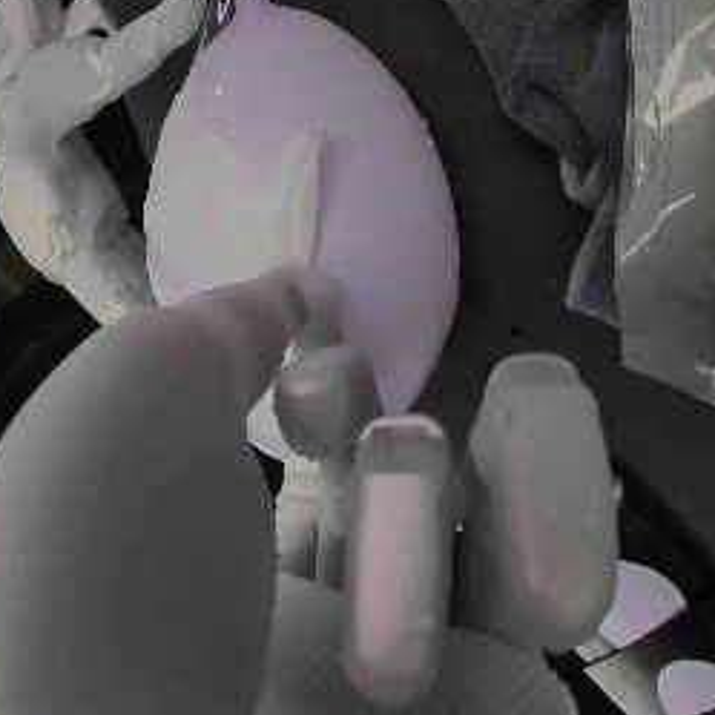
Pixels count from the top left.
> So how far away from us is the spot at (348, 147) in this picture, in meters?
0.136 metres, roughly.
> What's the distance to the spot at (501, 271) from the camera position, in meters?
That's 0.208 metres.
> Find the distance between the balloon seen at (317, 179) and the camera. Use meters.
Approximately 0.130 metres.
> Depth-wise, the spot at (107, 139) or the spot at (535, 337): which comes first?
Pretty sure it's the spot at (535, 337).
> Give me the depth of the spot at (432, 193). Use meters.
0.158 metres from the camera.
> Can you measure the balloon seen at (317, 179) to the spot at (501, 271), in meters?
About 0.120 metres.
